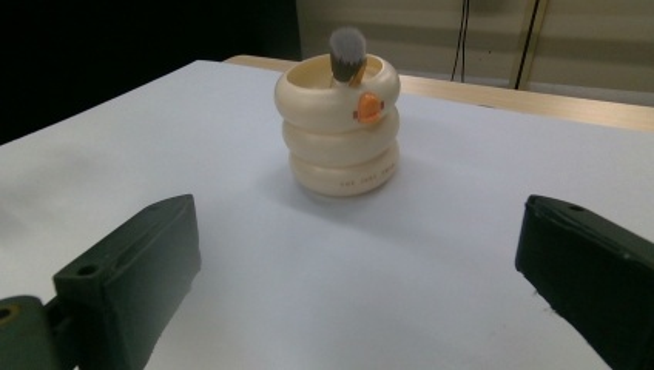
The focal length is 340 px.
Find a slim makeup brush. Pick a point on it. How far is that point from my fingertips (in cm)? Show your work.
Where the fingertips would meet: at (353, 203), depth ≈ 11.2 cm
Slim makeup brush: at (346, 40), depth ≈ 20.9 cm
Forward = object depth - fingertip depth = 20.9 - 11.2 = 9.7 cm
Right of the fingertips ≈ 0.4 cm
Down from the fingertips ≈ -9.6 cm
Total distance = sqrt(forward^2 + right^2 + down^2) = sqrt(9.7^2 + 0.4^2 + (-9.6)^2) = 13.7 cm
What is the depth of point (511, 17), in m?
1.27
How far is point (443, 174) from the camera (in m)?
0.30
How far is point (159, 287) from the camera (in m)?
0.07
